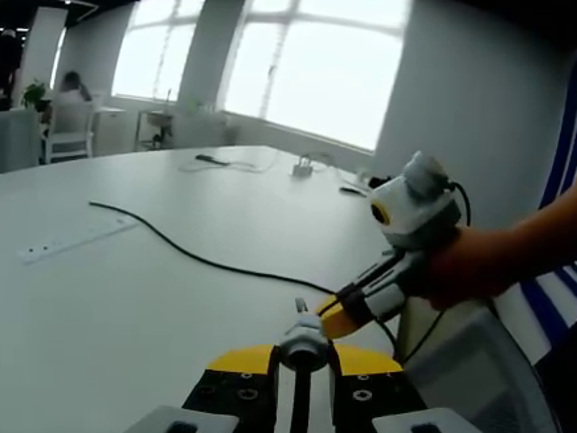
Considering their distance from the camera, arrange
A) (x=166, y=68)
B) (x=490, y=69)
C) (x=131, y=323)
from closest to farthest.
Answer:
(x=131, y=323), (x=490, y=69), (x=166, y=68)

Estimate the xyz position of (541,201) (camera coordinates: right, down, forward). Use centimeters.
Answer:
(186.2, -11.5, 143.1)

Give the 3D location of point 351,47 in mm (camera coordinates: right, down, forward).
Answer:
(569, -1593, 2233)

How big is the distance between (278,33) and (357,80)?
104.3 cm

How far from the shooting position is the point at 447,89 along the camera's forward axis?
189.1cm

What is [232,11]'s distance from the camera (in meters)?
2.626

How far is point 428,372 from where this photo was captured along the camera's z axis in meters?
0.294

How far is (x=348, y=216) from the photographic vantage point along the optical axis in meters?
1.005

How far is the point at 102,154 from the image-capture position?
2.924 meters

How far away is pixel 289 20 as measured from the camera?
2.433m

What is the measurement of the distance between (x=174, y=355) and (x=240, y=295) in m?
0.169

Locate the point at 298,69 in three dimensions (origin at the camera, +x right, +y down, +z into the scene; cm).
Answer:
(8.5, -146.2, 251.5)

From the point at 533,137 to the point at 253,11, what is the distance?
124.32 inches

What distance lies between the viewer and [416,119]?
6.827 feet

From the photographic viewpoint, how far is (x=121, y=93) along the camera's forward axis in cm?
377.4

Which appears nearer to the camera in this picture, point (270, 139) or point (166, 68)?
point (270, 139)

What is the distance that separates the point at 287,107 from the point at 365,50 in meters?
0.960

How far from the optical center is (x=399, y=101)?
2.116m

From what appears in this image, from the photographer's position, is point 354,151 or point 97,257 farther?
point 354,151

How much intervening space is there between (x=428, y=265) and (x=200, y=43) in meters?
3.670

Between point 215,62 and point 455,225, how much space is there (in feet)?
10.972

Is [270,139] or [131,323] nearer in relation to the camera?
[131,323]

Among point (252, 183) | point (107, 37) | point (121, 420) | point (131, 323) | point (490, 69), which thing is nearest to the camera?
point (121, 420)
